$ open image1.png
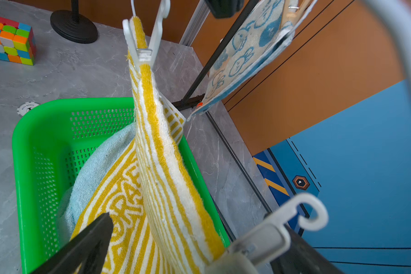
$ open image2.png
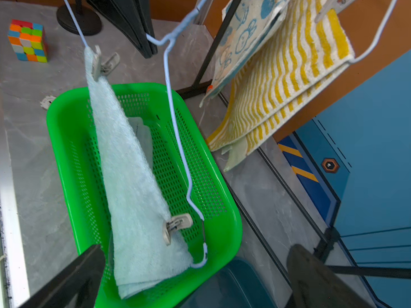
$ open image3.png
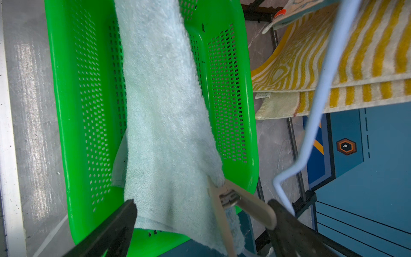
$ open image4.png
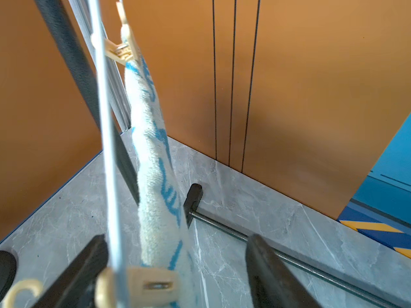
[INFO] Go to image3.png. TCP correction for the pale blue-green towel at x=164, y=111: 3.5 cm left, 4.0 cm up
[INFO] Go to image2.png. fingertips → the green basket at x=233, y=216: 29.2 cm
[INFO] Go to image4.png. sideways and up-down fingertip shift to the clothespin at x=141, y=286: 1.4 cm left, 0.3 cm down
